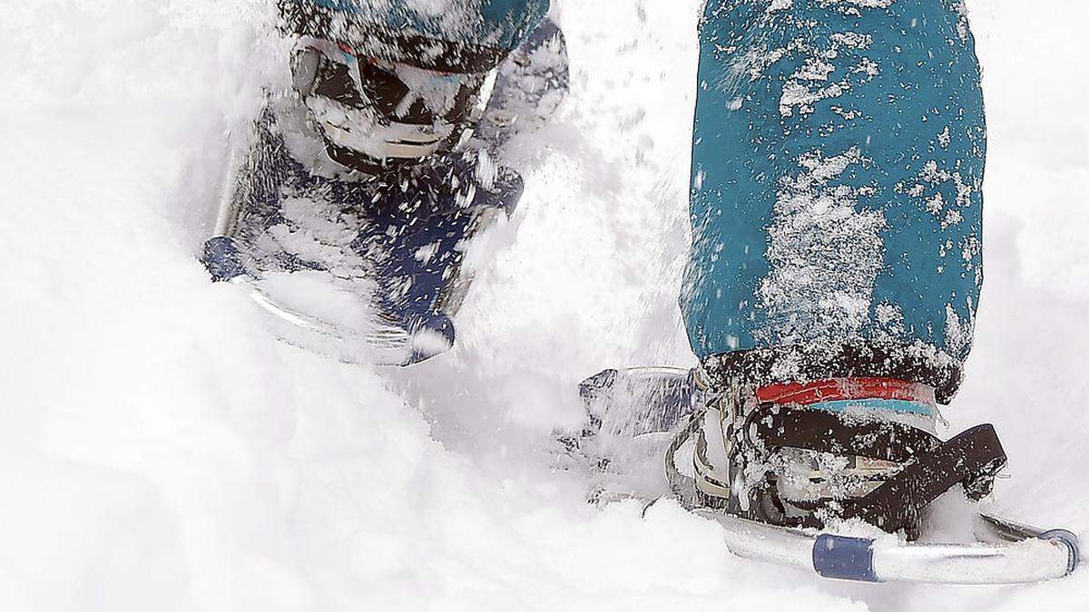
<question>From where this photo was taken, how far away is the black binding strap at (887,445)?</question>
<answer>Approximately 0.925m</answer>
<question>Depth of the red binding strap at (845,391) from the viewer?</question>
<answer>Approximately 0.935m</answer>
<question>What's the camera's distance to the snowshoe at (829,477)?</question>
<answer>Approximately 0.929m</answer>
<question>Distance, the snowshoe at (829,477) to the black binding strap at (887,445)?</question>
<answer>Approximately 0.037m</answer>
